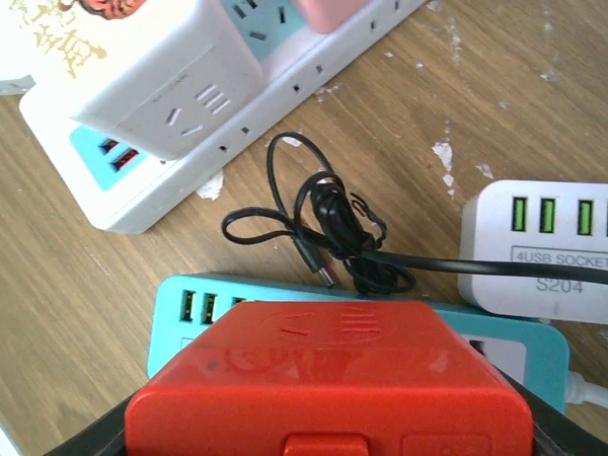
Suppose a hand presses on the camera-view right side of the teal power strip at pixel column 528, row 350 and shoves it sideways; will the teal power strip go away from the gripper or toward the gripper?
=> toward the gripper
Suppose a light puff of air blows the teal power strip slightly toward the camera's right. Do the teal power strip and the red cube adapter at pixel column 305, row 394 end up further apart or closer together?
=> further apart
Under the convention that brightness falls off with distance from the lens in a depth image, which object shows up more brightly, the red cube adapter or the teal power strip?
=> the red cube adapter
